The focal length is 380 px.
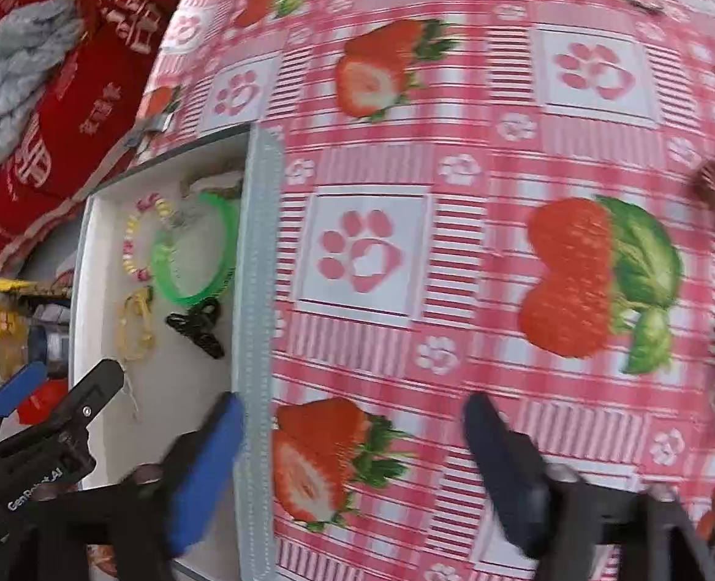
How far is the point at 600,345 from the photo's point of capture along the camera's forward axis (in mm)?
147

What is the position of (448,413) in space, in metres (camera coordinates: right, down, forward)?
(0.044, 0.059, 0.171)

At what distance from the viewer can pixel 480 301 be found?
0.173 m

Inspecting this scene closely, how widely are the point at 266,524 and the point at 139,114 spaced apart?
38.7 centimetres

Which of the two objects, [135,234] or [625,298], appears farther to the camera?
[135,234]

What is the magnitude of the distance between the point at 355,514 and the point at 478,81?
254 millimetres

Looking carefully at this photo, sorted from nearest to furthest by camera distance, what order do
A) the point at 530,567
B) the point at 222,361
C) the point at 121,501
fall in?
the point at 121,501, the point at 530,567, the point at 222,361

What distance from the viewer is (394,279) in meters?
0.191

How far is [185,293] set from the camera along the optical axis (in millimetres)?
242

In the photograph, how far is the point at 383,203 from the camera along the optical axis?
0.198 meters

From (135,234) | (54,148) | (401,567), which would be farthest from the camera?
(54,148)

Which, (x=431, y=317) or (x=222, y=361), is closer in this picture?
(x=431, y=317)

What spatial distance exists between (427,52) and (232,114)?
153 mm

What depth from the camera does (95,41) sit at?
2.267 feet

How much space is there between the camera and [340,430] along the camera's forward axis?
0.192 meters

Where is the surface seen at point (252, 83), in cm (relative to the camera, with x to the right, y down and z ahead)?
(-8.2, -16.3, 25.6)

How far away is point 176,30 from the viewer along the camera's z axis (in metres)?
0.312

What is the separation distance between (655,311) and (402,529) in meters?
0.170

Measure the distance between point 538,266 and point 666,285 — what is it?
69mm

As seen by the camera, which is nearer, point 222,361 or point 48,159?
point 222,361

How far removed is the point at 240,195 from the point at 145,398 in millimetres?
171

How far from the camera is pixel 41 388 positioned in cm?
46.7

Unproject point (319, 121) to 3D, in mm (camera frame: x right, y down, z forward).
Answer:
(-24, -109, 224)
